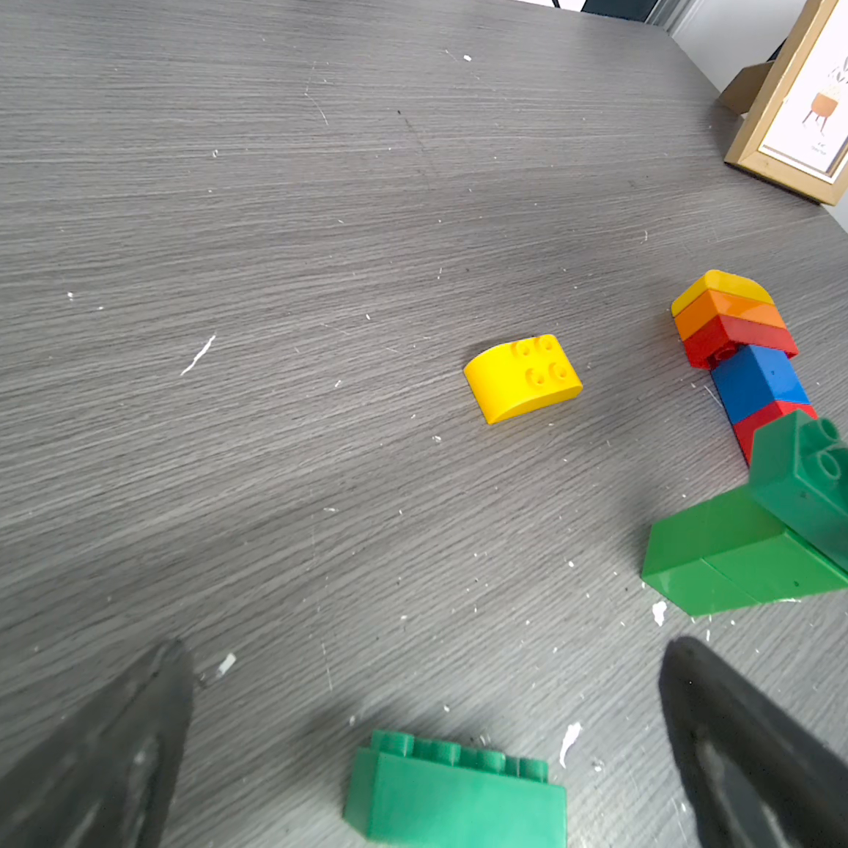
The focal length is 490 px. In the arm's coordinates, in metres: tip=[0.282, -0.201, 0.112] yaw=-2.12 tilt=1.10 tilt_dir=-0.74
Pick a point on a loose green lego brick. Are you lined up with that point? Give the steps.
Loose green lego brick: at (455, 799)
Going straight down, the gripper lands at: (324, 704)
Offset right in the picture: about 0.034 m
Offset up in the picture: about -0.024 m
Picture right, in the arm's axes = (cos(yaw), sin(yaw)) = (cos(-2.12), sin(-2.12)) = (-0.522, -0.853)
Picture up, in the arm's axes = (-sin(yaw), cos(yaw)) = (0.853, -0.522)
Move = offset right * picture right + offset up * picture up = 0.034 * (-0.522, -0.853) + (-0.024) * (0.853, -0.522) = (-0.038, -0.016) m
Target = tip + move = (0.282, -0.201) + (-0.038, -0.016) = (0.244, -0.217) m
Length of the move = sqrt((-0.038)^2 + (-0.016)^2) = 0.041 m
Lined up (within 0.02 m)? 0.041 >= 0.02, so no
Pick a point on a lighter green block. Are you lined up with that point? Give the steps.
Lighter green block: at (730, 558)
Going straight down, the gripper lands at: (324, 704)
Offset right in the picture: about 0.147 m
Offset up in the picture: about 0.047 m
Picture right, in the arm's axes = (cos(yaw), sin(yaw)) = (cos(-2.12), sin(-2.12)) = (-0.522, -0.853)
Picture up, in the arm's axes = (-sin(yaw), cos(yaw)) = (0.853, -0.522)
Move = offset right * picture right + offset up * picture up = 0.147 * (-0.522, -0.853) + 0.047 * (0.853, -0.522) = (-0.037, -0.150) m
Target = tip + move = (0.282, -0.201) + (-0.037, -0.150) = (0.245, -0.351) m
Length of the move = sqrt((-0.037)^2 + (-0.150)^2) = 0.154 m
Lined up (within 0.02 m)? 0.154 >= 0.02, so no
